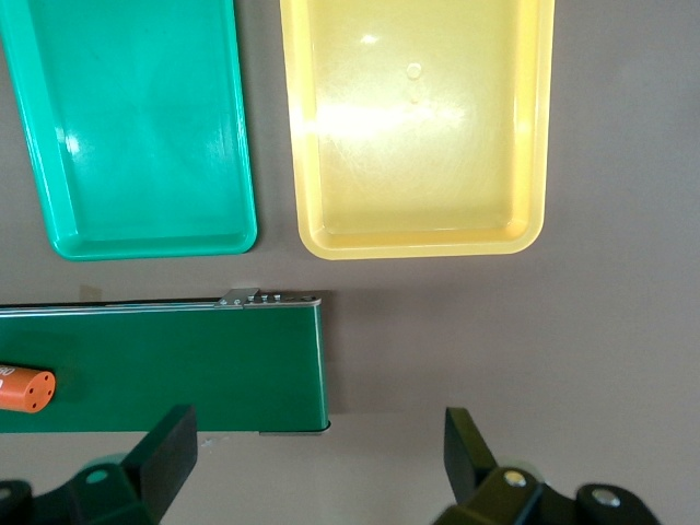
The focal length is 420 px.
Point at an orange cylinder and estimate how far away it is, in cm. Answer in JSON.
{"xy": [27, 388], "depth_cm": 45.7}
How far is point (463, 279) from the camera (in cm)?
49.6
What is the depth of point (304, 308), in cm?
44.9
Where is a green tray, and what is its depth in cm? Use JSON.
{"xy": [129, 98], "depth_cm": 47.4}
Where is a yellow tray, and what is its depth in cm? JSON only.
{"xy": [419, 97], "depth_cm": 45.2}
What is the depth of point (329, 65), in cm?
45.0
